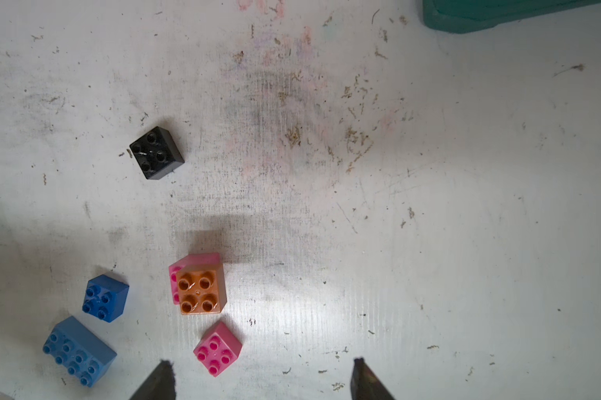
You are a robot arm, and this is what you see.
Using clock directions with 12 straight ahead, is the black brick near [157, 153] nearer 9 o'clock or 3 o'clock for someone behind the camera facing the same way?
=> 9 o'clock
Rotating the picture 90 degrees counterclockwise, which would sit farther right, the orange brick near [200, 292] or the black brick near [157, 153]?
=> the orange brick
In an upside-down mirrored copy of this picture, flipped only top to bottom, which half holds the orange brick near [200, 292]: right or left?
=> left
